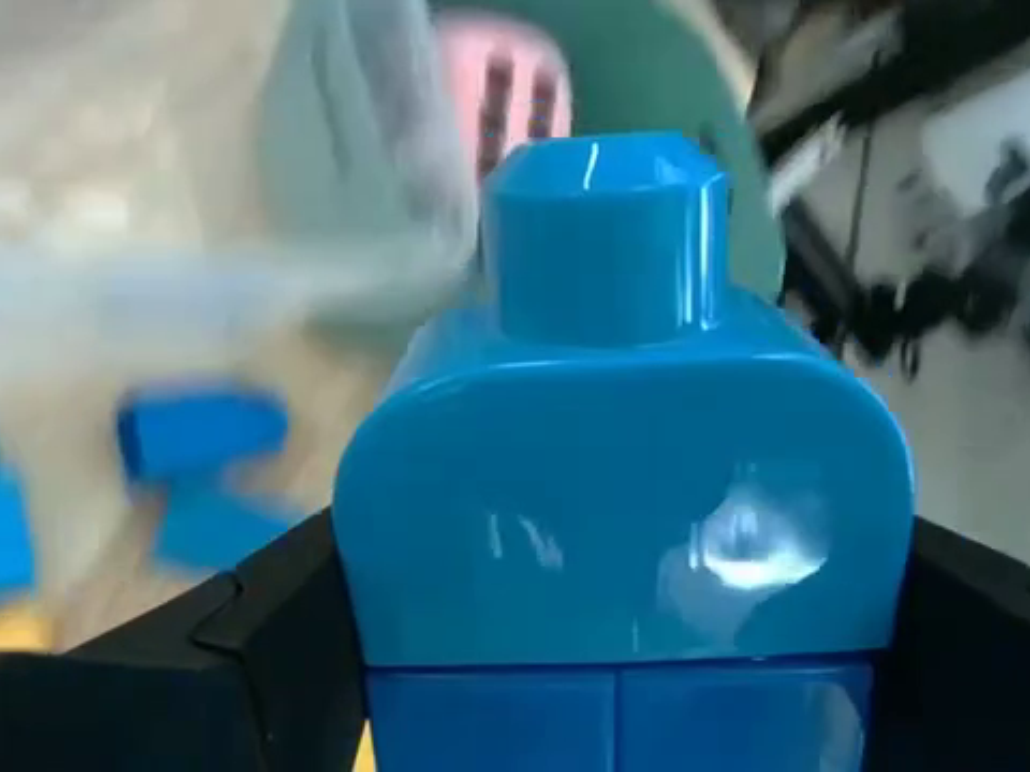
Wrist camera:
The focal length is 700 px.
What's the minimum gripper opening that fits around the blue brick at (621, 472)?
Around 2.0 in, I'd say.
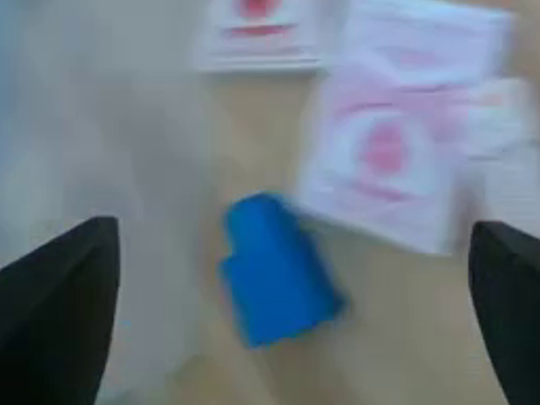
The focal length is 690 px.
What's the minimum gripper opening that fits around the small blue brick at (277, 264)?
Around 1.6 in, I'd say.
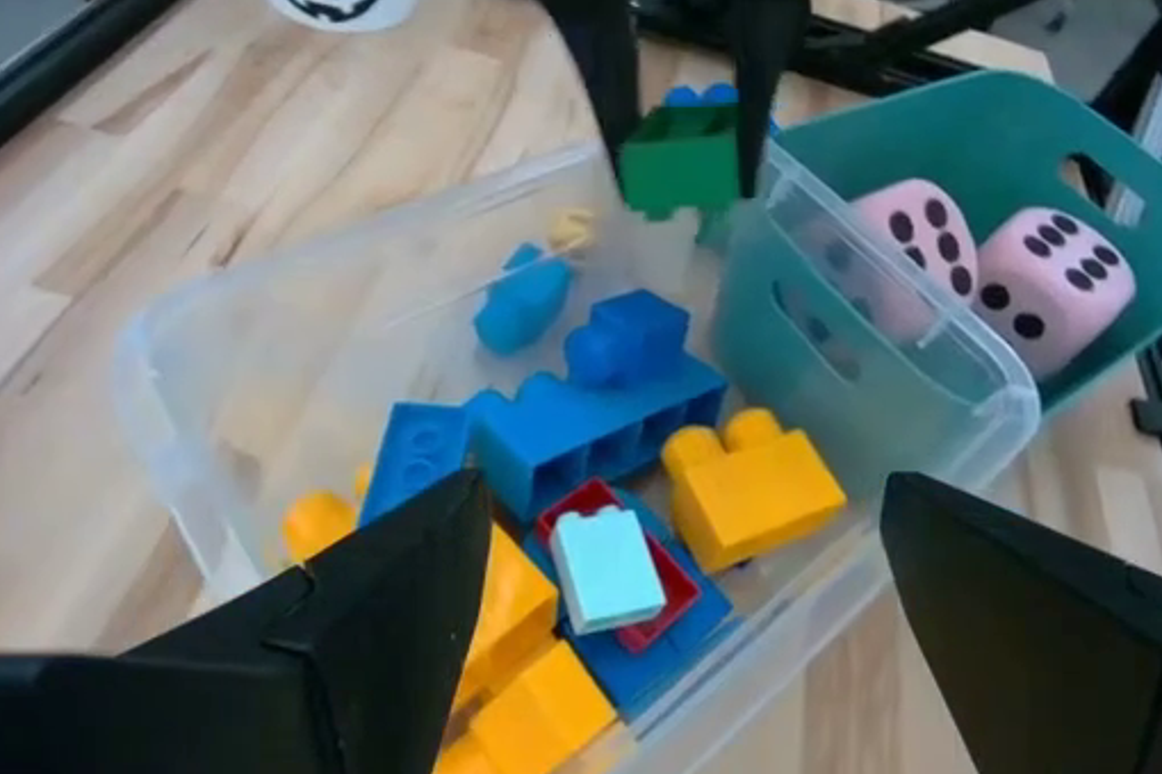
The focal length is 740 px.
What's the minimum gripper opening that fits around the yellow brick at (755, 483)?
Around 2.7 in, I'd say.
